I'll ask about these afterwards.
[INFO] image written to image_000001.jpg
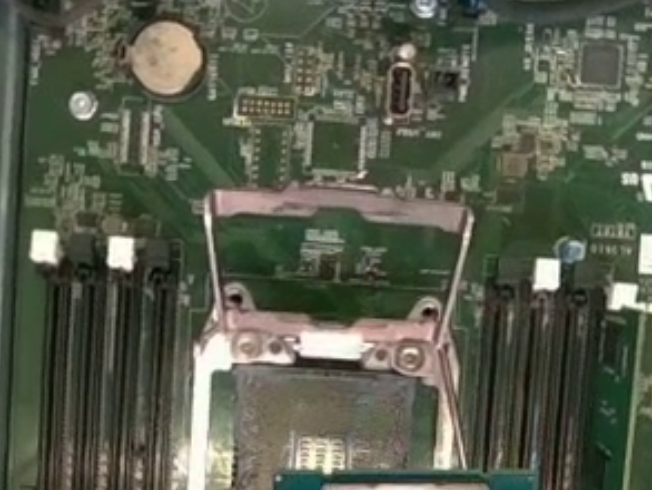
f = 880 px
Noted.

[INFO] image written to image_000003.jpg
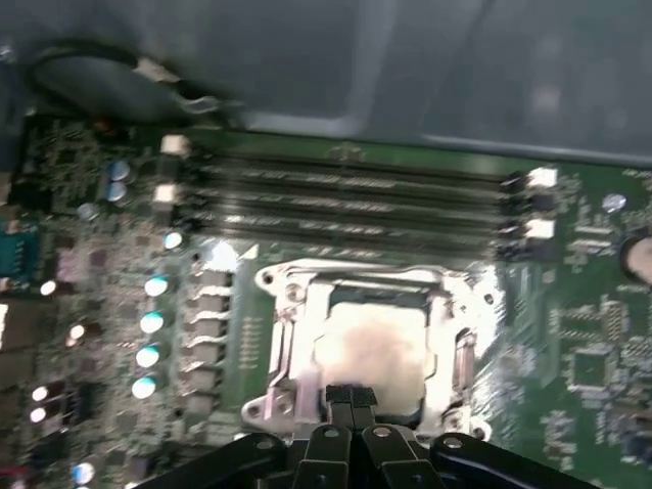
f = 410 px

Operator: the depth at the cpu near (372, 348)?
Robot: 16.5 cm.
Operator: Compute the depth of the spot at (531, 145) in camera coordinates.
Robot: 17.2 cm.
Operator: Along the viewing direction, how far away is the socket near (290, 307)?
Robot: 17.0 cm.
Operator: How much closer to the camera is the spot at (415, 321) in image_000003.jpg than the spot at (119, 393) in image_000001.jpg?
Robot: 8.9 cm.
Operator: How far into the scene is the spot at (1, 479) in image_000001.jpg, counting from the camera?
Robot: 26.0 cm.
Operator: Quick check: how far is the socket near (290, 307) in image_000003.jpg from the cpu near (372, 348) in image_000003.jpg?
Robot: 3.8 cm.
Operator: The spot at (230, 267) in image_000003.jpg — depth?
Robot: 17.6 cm.
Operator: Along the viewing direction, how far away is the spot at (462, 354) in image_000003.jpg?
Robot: 16.7 cm.
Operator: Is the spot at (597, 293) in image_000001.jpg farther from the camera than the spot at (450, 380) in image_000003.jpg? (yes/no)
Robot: Yes.
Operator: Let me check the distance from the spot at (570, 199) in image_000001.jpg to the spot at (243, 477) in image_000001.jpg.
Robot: 12.5 cm.
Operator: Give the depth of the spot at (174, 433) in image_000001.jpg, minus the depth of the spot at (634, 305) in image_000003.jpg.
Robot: 8.3 cm.
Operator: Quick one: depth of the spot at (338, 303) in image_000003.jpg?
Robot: 16.9 cm.
